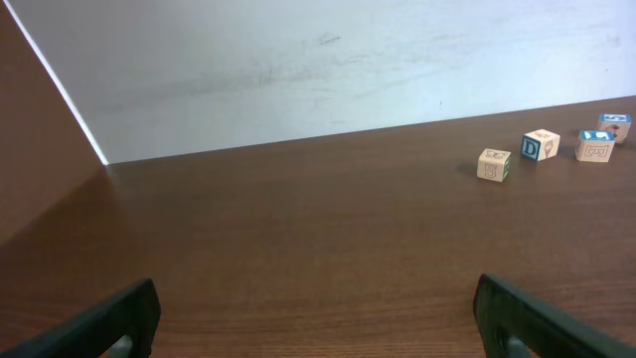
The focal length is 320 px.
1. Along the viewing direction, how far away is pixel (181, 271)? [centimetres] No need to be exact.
about 37 centimetres
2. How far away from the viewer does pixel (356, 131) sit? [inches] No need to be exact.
about 24 inches
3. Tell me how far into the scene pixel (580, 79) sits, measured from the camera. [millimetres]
about 541 millimetres
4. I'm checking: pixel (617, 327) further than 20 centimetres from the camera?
yes
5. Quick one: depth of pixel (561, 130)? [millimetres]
about 492 millimetres
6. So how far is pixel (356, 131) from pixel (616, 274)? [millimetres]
about 428 millimetres
